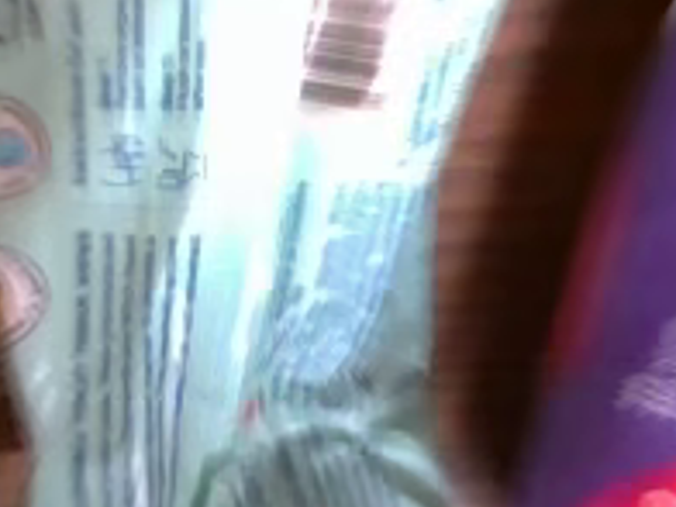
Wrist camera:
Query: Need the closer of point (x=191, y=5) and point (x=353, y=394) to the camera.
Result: Should be point (x=191, y=5).
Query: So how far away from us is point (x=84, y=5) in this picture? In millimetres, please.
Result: That's 139 mm.
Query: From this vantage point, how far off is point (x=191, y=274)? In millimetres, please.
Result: Point (x=191, y=274) sits about 145 mm away.
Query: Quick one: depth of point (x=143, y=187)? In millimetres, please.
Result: About 143 mm.
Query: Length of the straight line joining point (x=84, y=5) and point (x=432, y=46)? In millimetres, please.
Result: That's roughly 44 mm.
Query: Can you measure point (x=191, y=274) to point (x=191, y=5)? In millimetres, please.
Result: About 34 mm.
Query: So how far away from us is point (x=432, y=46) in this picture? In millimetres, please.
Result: Looks like 145 mm.
